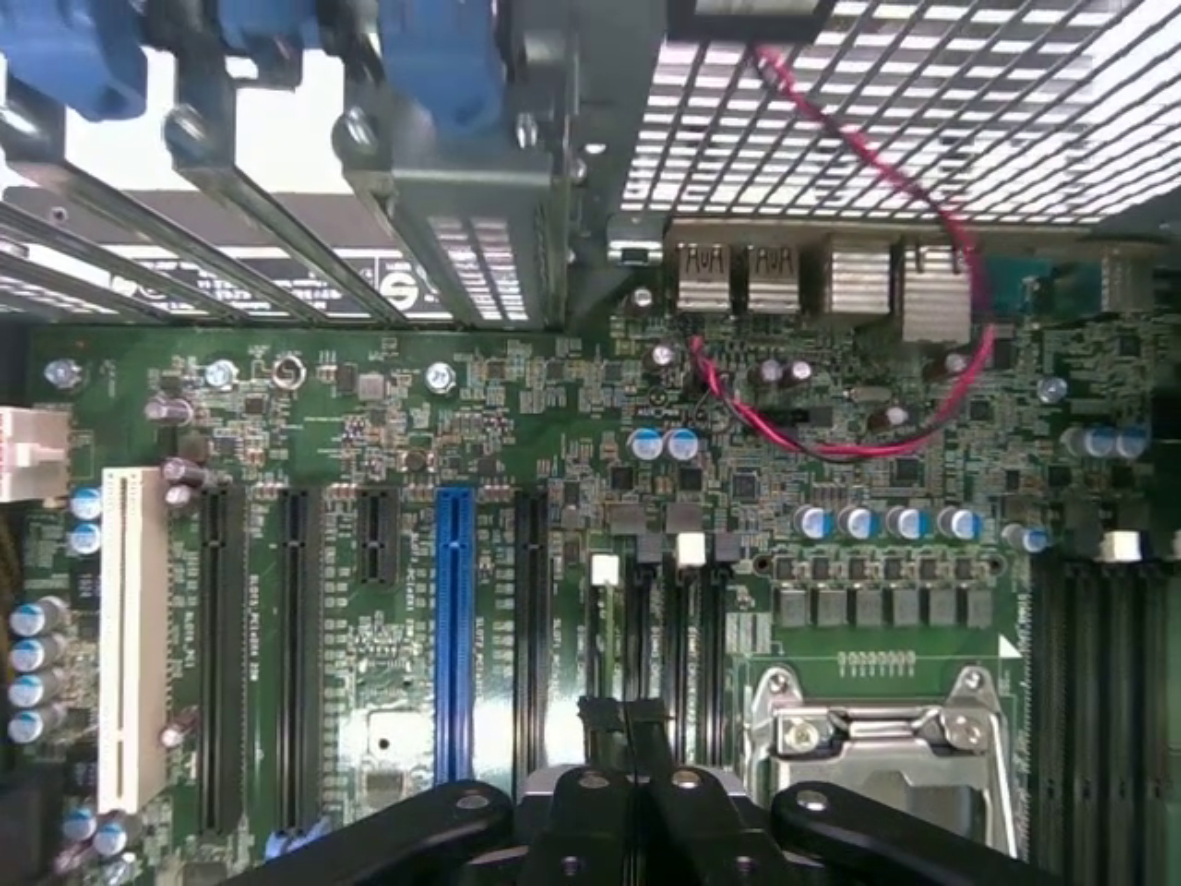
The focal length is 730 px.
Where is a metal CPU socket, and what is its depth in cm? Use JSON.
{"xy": [877, 730], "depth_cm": 19.8}
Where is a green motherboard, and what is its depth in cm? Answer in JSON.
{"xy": [556, 442], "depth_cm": 20.0}
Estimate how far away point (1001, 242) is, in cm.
17.7
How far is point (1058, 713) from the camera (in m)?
0.204
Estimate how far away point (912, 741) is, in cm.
19.7
